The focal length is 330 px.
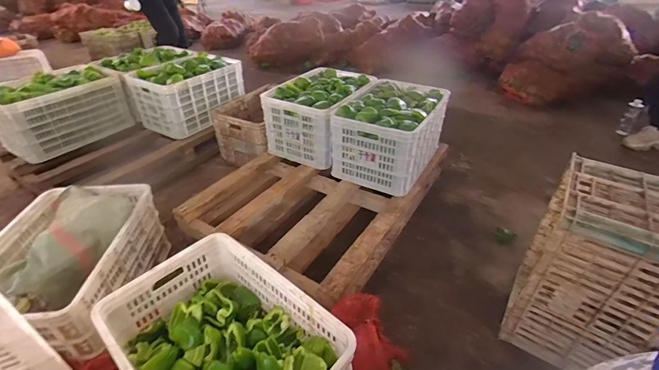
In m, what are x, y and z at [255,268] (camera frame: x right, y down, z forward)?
(-0.195, 0.222, 0.881)

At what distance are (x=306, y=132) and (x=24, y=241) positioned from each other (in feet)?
3.247

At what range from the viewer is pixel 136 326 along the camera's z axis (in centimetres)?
84.2

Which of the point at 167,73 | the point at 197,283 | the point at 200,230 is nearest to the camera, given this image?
the point at 197,283

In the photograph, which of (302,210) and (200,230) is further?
(302,210)

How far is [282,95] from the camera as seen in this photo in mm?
1517

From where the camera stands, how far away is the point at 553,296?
2.660ft

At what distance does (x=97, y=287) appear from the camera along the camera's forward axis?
830 millimetres

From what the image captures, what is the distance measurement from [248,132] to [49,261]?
3.055 ft

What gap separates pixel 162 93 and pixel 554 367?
1.773m

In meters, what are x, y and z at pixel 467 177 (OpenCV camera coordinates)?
(0.722, -0.039, 1.745)

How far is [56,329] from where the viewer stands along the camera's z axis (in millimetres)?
761

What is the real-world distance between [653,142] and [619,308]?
1.608m

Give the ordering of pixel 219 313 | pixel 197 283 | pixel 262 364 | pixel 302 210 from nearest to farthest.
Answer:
pixel 262 364, pixel 219 313, pixel 197 283, pixel 302 210

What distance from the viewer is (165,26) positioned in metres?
2.200

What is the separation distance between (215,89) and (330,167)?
795 millimetres

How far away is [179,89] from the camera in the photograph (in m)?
1.571

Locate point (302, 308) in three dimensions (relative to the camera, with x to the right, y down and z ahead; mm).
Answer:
(-65, 296, 793)

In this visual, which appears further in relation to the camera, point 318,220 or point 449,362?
point 318,220

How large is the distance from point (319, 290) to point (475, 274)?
0.592 m

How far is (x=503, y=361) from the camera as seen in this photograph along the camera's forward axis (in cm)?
90.0

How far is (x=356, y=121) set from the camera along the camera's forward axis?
1.266 meters

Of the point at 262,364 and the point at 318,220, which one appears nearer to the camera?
the point at 262,364
